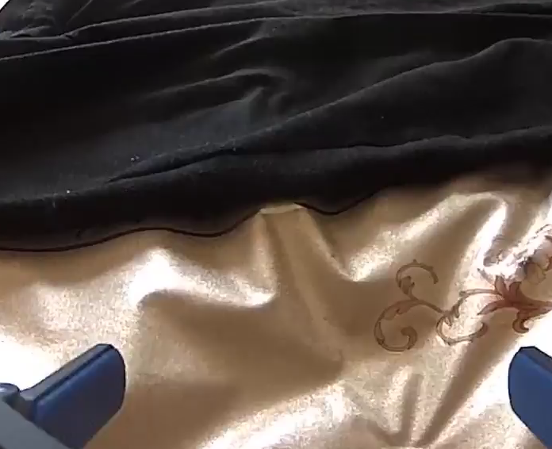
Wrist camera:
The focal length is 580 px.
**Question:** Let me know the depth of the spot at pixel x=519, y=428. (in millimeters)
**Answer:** Its depth is about 176 millimeters.

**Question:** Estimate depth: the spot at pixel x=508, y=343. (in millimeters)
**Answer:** Roughly 210 millimeters.

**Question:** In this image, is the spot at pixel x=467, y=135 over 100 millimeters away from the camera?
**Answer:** yes

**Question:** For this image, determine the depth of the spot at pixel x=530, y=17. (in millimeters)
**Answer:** The camera is 394 millimeters from the spot at pixel x=530, y=17.

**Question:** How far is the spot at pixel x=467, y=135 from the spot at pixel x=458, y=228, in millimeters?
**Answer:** Close to 72 millimeters.

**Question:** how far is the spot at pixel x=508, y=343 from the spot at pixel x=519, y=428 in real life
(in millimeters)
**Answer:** ~41 millimeters

